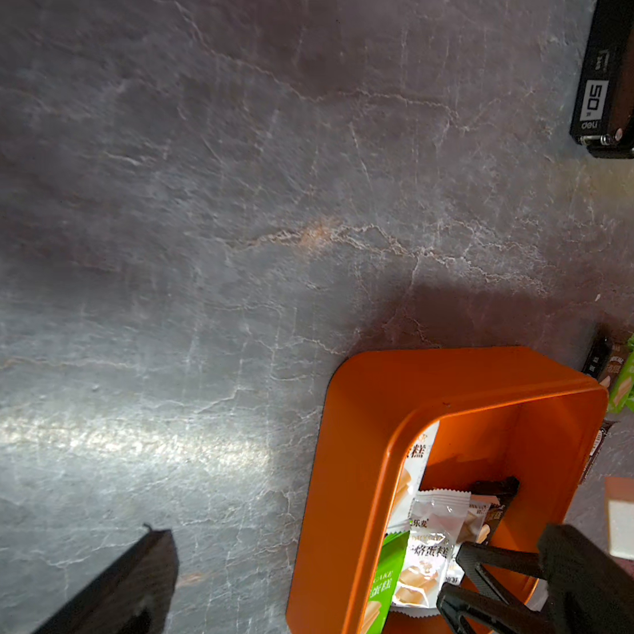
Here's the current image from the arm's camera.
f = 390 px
<question>Relative to the gripper, which way, left or right in the camera view, is the black stapler's sideways misalignment?
Options: left | right</question>
<answer>right</answer>
<question>Which half of the picture would contain the black stapler, left or right, after a flip that keeps the left and right edges where they are?
Options: right | left</question>
<answer>right</answer>
